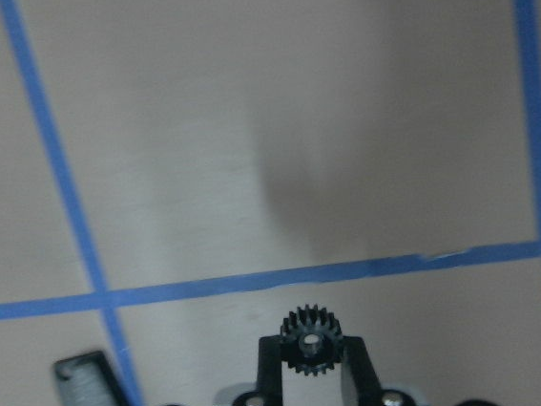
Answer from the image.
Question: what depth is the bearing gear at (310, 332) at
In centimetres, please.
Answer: 15.5 cm.

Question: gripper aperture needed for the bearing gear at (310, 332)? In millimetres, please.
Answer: Just about 22 mm.

